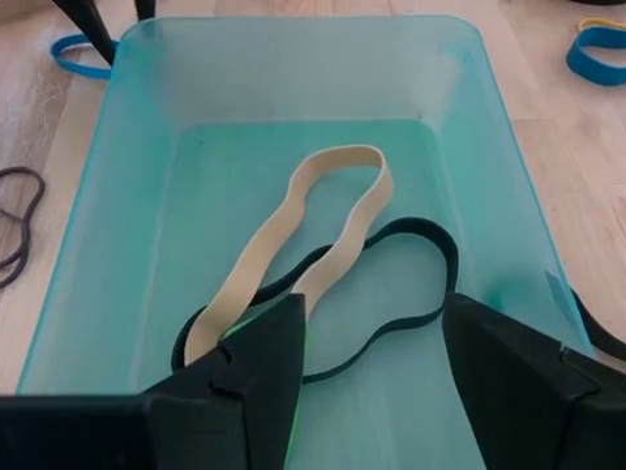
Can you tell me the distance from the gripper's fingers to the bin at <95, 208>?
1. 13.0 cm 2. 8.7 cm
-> 1. 13.0 cm
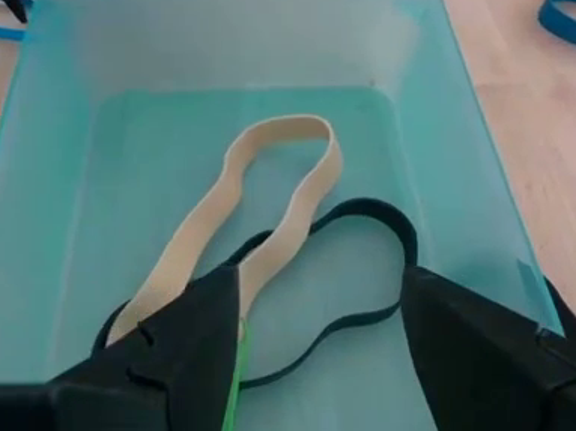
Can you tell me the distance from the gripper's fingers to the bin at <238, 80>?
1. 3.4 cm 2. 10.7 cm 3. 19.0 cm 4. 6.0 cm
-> 3. 19.0 cm
